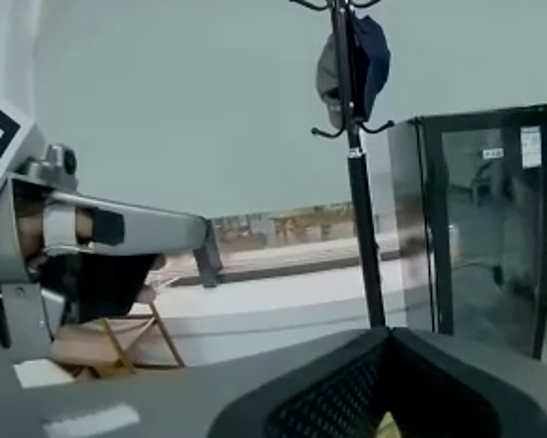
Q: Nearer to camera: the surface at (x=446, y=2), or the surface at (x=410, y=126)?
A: the surface at (x=410, y=126)
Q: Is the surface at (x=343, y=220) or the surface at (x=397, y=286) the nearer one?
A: the surface at (x=397, y=286)
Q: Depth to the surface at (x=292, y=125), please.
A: 113.6 centimetres
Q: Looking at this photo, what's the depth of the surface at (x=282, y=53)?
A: 106.8 centimetres
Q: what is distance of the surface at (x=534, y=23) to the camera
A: 71.0 centimetres
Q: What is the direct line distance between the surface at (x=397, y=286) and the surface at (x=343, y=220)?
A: 41.0 centimetres
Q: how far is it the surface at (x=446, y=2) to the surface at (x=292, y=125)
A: 83.6 centimetres
